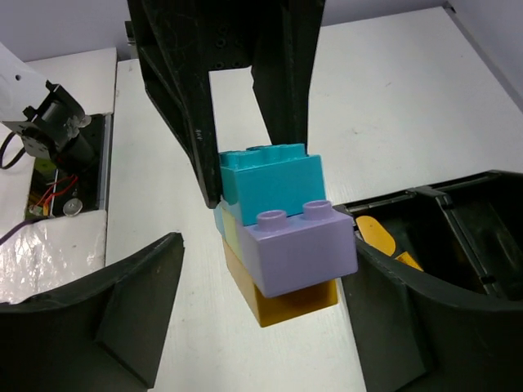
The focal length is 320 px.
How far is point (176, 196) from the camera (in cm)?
49.9
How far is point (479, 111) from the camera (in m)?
0.54
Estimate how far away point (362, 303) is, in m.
0.11
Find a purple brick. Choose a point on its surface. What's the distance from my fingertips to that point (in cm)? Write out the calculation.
Where the fingertips would meet: at (258, 239), depth ~ 14.9 cm
Purple brick: at (306, 249), depth ~ 9.9 cm
Forward = object depth - fingertip depth = 9.9 - 14.9 = -5.0 cm
Right of the fingertips ~ 1.4 cm
Down from the fingertips ~ -0.4 cm
Straight-line distance = sqrt(forward**2 + right**2 + down**2) = sqrt((-5.0)**2 + 1.4**2 + (-0.4)**2) = 5.2 cm
